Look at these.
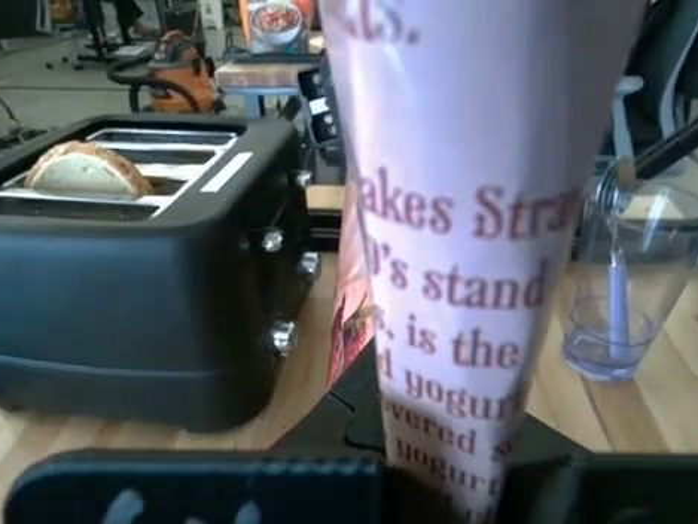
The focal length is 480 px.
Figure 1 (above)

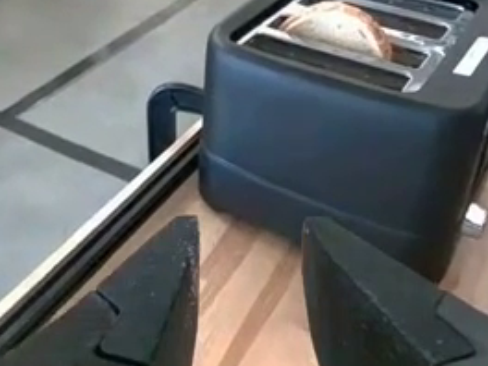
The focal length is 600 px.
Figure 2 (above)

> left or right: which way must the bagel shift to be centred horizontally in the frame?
left
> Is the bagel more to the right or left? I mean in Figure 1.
left
